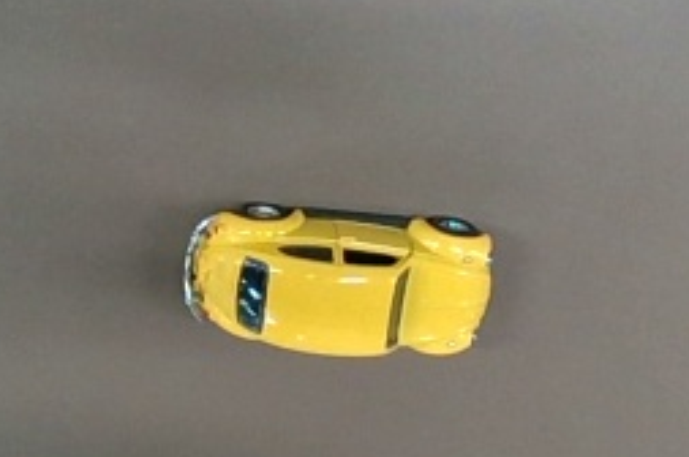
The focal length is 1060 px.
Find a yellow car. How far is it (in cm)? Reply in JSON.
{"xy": [287, 276], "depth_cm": 35.5}
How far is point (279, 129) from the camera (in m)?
0.37
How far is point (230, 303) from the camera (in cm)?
36.4
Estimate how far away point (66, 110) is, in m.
0.36
